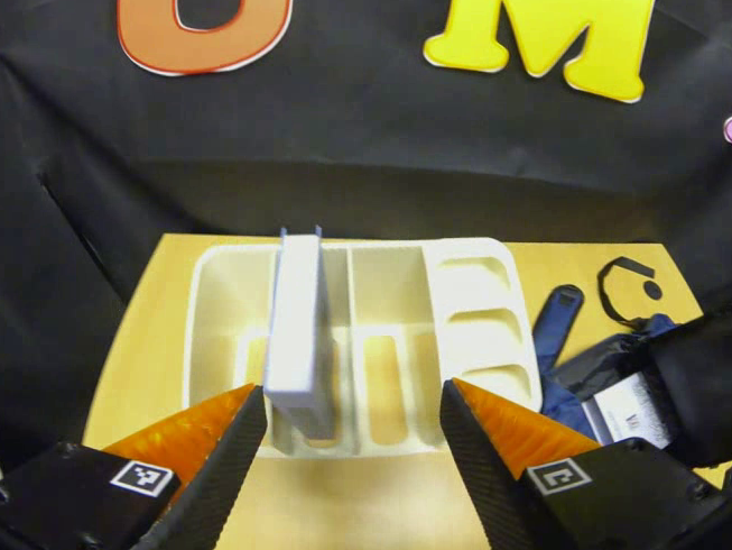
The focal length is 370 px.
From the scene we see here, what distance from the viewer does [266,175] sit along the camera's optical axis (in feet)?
1.66

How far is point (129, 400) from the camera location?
0.37 meters

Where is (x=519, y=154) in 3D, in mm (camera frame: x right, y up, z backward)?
(227, 195, -458)

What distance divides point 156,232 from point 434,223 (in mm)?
523

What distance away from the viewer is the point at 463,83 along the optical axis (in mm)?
375

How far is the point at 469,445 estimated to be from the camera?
4.29 inches

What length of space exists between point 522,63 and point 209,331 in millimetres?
530

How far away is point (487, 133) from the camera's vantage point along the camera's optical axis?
17.14 inches

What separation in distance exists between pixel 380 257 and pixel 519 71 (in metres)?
0.33

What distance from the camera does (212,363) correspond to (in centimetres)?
36.9

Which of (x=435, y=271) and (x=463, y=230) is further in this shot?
(x=463, y=230)

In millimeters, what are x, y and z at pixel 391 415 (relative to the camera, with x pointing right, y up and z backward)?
(30, -190, -391)

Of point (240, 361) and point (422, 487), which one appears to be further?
point (240, 361)

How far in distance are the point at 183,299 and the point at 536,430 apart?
51.8cm

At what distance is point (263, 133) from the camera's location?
442mm

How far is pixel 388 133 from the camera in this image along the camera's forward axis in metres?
0.44

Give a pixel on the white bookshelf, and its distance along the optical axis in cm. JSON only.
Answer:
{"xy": [470, 304], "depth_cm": 32.0}

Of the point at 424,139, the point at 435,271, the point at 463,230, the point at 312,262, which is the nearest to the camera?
the point at 312,262
